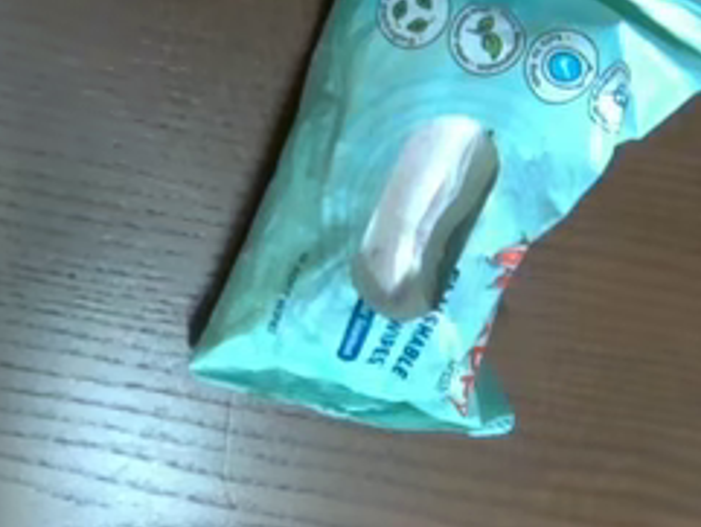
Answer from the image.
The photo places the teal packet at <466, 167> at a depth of 7.8 in.
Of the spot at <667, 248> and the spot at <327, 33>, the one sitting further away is the spot at <667, 248>.
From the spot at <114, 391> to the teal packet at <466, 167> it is 4.5 in.
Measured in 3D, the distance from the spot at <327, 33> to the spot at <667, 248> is 4.4 in.
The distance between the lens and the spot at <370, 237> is 8.1 in.
